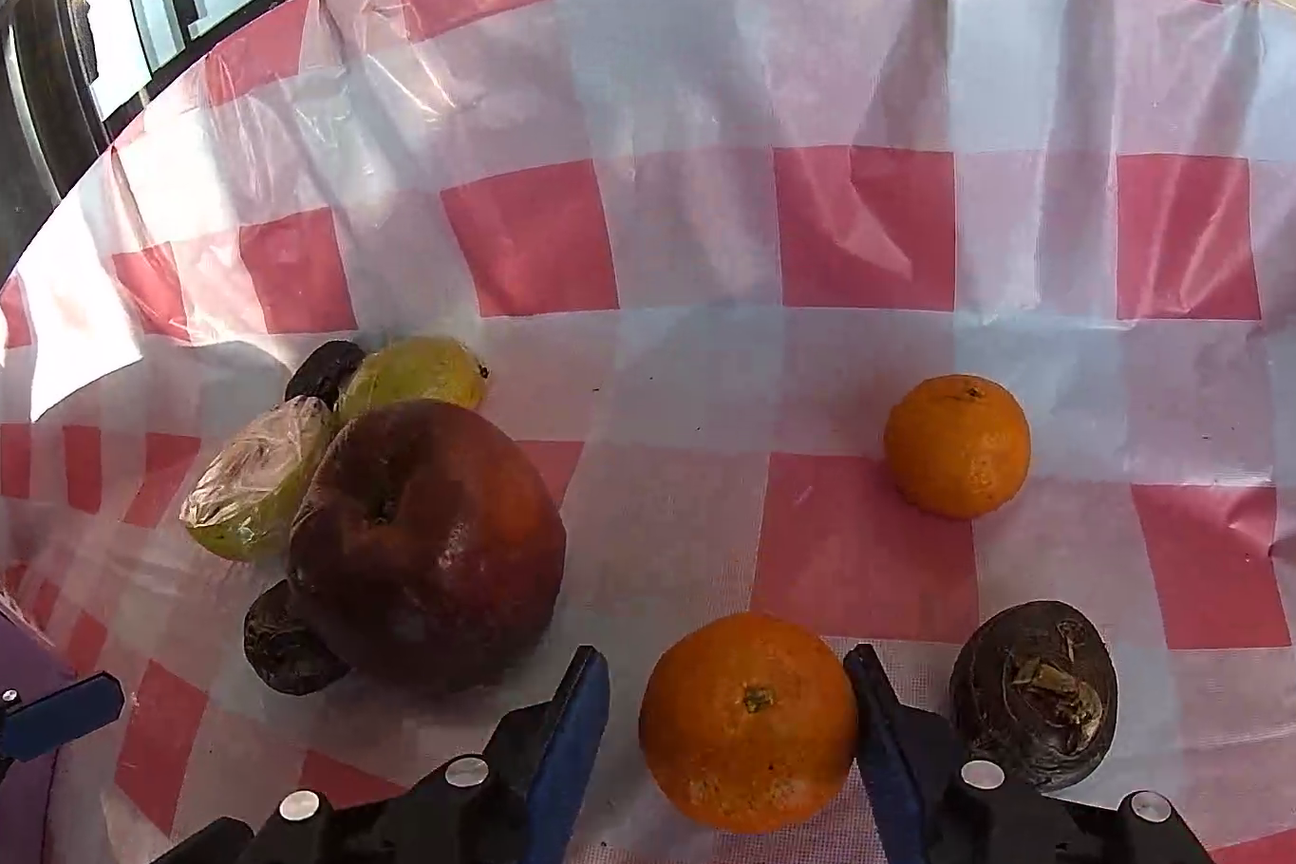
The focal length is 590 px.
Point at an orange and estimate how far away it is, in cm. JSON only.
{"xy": [748, 722], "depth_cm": 9.3}
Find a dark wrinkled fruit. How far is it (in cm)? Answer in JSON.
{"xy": [1033, 693], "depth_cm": 9.9}
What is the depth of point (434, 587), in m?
0.10
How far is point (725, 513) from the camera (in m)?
0.16
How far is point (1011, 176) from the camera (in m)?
0.13
